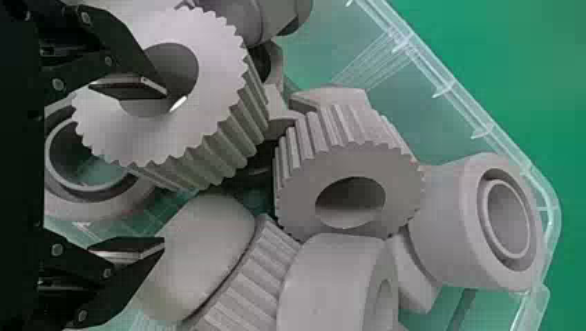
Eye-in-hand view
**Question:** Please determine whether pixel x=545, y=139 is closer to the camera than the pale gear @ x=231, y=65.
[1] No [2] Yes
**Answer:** 1

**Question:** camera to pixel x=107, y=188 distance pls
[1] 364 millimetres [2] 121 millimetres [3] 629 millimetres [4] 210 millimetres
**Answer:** 4

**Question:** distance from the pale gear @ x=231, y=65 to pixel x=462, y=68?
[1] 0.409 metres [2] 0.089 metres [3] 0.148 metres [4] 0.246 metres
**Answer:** 1

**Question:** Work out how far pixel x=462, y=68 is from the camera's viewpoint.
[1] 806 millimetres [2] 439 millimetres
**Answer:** 2

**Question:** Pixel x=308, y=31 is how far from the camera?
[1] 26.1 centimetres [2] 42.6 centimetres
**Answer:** 1

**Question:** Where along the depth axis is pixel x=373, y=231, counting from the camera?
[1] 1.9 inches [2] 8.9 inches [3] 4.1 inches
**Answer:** 2

